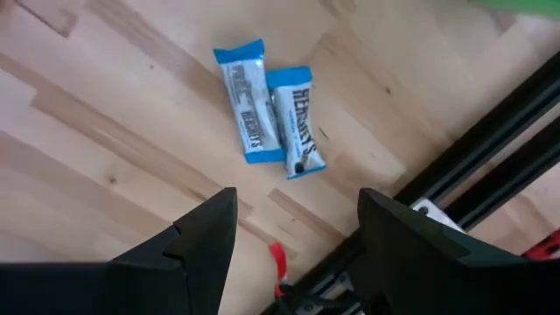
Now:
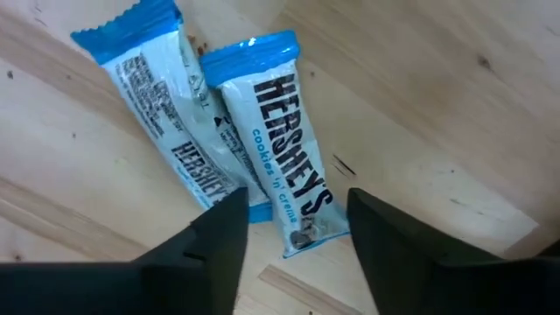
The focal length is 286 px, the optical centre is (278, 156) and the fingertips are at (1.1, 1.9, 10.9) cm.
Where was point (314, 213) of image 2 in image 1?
[308, 154]
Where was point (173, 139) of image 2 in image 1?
[244, 107]
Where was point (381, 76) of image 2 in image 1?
[344, 93]
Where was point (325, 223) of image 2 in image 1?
[311, 160]
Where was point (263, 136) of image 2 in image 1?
[293, 114]
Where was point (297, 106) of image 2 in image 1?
[307, 103]
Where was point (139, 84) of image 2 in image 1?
[236, 78]
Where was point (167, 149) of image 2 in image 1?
[239, 112]
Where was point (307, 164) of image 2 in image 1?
[307, 130]
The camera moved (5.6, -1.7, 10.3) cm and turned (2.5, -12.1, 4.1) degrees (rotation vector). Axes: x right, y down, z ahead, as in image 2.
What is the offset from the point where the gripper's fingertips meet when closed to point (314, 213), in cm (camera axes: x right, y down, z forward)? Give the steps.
Same point in image 1: (308, 154)
Lens distortion: small
With the camera's turn undone = (308, 154) rotated by (-2.5, 12.1, -4.1) degrees = (372, 162)
Shift in x = 372 - 314 = 58 px
Pixels from centre = 372 - 278 = 94 px
Depth = (focal length * move right - pixels from centre * move ahead) / shift = (286 * 5.6 - 94 * 10.3) / 58 = (1601.6 - 968.2) / 58 = 633.4 / 58 = 10.9 cm
Right of the camera = (x - centre x) * depth / focal length = (314 - 278) * 10.9 / 286 = 1.4 cm
Down from the camera = (y - centre y) * depth / focal length = (213 - 156) * 10.9 / 286 = 2.2 cm
From the fingertips = (right, down, depth) - fingertips = (1.4, 2.2, 10.9) - (1.1, 1.9, 10.9) = (0.3, 0.3, 0.0) cm
Is that point where the fingertips would close? yes
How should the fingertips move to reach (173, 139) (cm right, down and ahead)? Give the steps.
Same point in image 1: (244, 107)
Lens distortion: small
With the camera's turn undone = (244, 107) rotated by (-2.5, 12.1, -4.1) degrees = (302, 120)
Shift in x = 302 - 173 = 129 px
Pixels from centre = 302 - 278 = 24 px
Depth = (focal length * move right - pixels from centre * move ahead) / shift = (286 * 5.6 - 24 * 10.3) / 129 = (1601.6 - 247.2) / 129 = 1354.4 / 129 = 10.5 cm
Right of the camera = (x - centre x) * depth / focal length = (173 - 278) * 10.5 / 286 = -3.9 cm
Down from the camera = (y - centre y) * depth / focal length = (139 - 156) * 10.5 / 286 = -0.6 cm
From the fingertips = (right, down, depth) - fingertips = (-3.9, -0.6, 10.5) - (1.1, 1.9, 10.9) = (-5.0, -2.5, -0.4) cm
Is that point where the fingertips would close? no
